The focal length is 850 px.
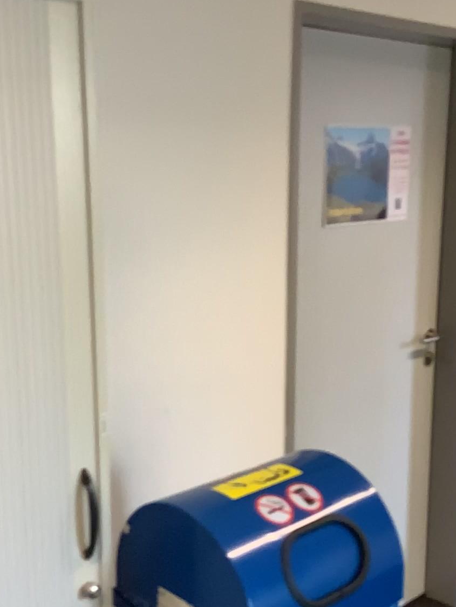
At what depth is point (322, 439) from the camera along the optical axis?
2692 millimetres

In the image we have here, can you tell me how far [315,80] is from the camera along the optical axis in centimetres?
240

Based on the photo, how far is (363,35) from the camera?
8.23 feet

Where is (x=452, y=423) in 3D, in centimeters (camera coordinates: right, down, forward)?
(82, 44, 308)

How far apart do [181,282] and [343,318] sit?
82cm

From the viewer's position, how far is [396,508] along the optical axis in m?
3.08

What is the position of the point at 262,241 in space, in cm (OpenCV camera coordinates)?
(9, -16, 219)

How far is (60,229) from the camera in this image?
1259 millimetres

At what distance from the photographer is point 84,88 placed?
5.68 feet

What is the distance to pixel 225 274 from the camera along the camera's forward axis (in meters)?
2.10

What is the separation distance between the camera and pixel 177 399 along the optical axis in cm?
204

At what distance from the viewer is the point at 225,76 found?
201 centimetres

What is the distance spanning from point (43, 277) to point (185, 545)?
0.50m

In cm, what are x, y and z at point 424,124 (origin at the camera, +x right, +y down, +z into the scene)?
(66, -60, 285)
